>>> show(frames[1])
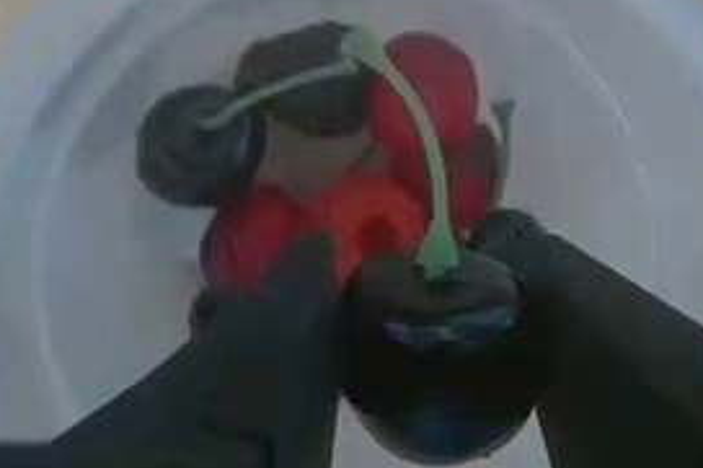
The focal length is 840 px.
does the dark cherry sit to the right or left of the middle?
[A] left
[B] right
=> [A]
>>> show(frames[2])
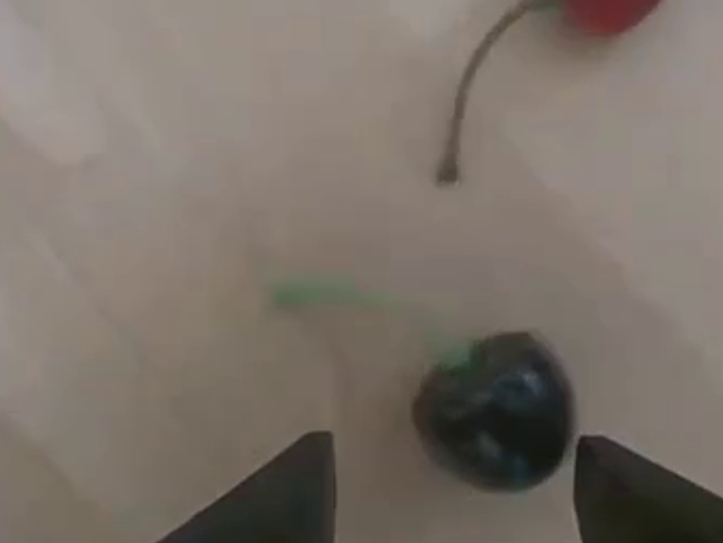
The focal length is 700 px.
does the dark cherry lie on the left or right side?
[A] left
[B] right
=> [B]
